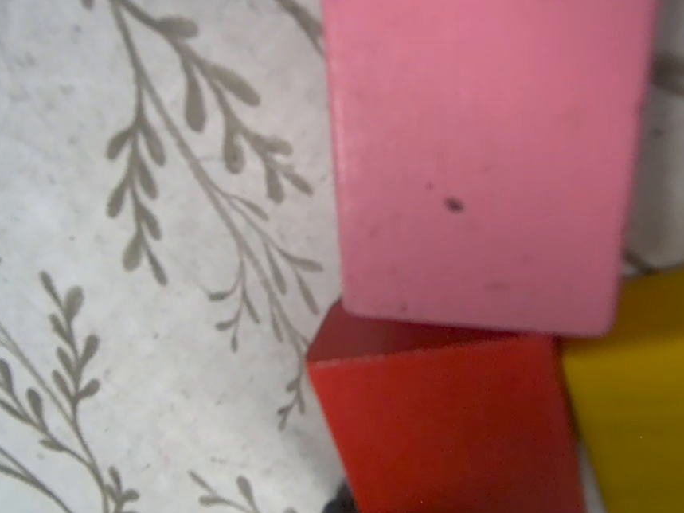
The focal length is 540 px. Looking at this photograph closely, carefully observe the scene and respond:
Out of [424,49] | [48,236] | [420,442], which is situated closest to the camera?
[424,49]

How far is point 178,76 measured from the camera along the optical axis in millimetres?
71

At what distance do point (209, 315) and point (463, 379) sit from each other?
4.3 centimetres

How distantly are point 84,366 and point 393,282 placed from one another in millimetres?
69

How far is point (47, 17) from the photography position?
7.2 cm

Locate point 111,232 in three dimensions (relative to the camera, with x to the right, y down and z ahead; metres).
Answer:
(-0.036, -0.004, 0.085)

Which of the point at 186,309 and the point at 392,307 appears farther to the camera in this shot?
the point at 186,309

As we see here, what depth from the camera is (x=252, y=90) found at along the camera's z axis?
69 millimetres

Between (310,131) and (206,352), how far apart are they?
41 mm

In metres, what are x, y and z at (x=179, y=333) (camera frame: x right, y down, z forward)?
(-0.027, 0.012, 0.090)

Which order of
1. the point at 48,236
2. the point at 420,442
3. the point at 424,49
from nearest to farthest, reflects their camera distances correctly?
the point at 424,49, the point at 420,442, the point at 48,236

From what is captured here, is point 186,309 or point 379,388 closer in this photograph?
point 379,388

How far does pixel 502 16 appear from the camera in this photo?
44 mm

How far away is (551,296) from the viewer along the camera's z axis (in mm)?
54

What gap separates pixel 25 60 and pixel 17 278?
0.119 feet

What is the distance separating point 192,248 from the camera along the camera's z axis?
0.268ft

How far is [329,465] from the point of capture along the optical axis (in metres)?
0.094

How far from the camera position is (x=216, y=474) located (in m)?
0.102

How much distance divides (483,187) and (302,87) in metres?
0.028

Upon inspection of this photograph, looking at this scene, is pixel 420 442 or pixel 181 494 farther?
pixel 181 494

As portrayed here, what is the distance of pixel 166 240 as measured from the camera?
8.2 cm

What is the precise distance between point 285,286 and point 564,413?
1.61 inches

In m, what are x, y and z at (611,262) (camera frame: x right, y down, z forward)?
(0.026, 0.000, 0.051)
